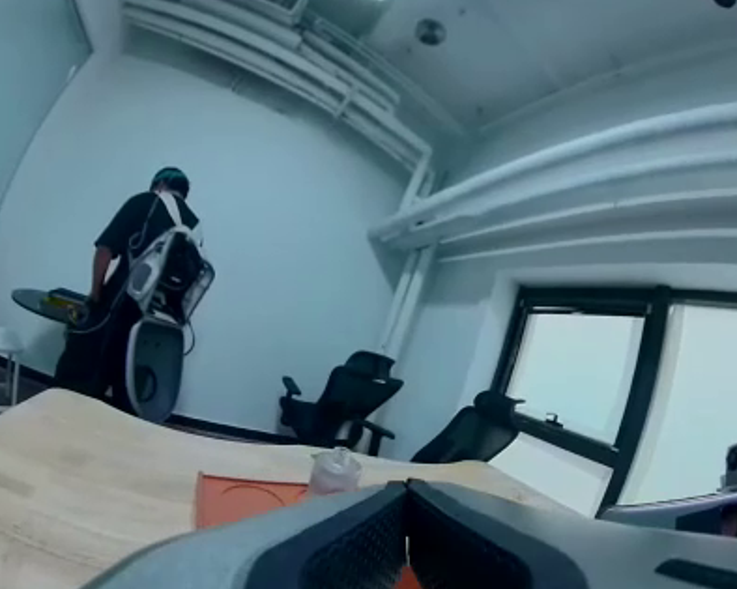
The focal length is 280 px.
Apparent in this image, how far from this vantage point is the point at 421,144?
2.220m

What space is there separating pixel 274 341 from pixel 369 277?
3.187 ft

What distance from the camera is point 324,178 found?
92.48 inches

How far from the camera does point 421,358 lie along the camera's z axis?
203.8 cm

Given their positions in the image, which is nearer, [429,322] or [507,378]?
[507,378]

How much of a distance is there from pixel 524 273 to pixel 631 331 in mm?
712

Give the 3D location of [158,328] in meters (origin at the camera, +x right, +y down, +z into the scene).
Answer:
(-0.901, 0.115, 1.072)

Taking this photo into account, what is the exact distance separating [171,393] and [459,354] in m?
1.623

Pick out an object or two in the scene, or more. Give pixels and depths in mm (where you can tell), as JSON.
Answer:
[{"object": "box", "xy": [257, 500], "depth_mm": 295}, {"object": "window", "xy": [689, 408]}]

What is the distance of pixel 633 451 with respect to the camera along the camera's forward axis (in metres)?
0.828

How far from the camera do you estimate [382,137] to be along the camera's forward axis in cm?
224.0

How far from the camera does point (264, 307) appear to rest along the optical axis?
208.5 cm

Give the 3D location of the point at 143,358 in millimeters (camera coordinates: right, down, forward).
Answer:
(-955, 232, 1017)

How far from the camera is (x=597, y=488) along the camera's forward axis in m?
0.914

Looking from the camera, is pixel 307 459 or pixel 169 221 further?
pixel 169 221

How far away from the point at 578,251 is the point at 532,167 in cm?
54.7

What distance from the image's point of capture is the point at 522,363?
5.397ft

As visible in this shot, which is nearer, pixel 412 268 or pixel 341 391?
pixel 341 391
